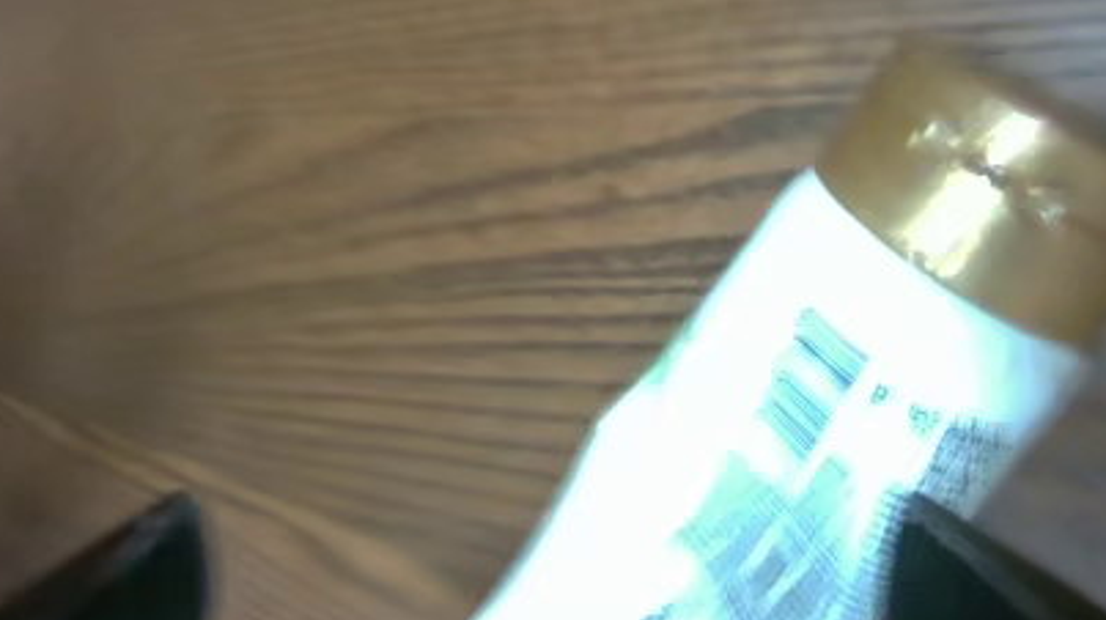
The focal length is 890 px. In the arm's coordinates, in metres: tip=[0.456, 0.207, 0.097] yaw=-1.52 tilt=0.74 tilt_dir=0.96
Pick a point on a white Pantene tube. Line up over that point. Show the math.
White Pantene tube: pixel (860, 382)
Where the gripper would land: (757, 435)
Error right in the picture ≈ 0.017 m
Error up in the picture ≈ 0.011 m
Picture right, in the arm's axes = (cos(yaw), sin(yaw)) = (cos(-1.52), sin(-1.52)) = (0.051, -0.999)
Picture up, in the arm's axes = (-sin(yaw), cos(yaw)) = (0.999, 0.051)
Move = error right × picture right + error up × picture up = 0.017 × (0.051, -0.999) + 0.011 × (0.999, 0.051) = (0.012, -0.016) m
Goal = tip + move = (0.456, 0.207) + (0.012, -0.016) = (0.468, 0.191) m
Distance to move = √(0.012² + (-0.016)²) = 0.02000 m
Lined up already (within 0.02 m)? 0.02000 ≥ 0.02, so no
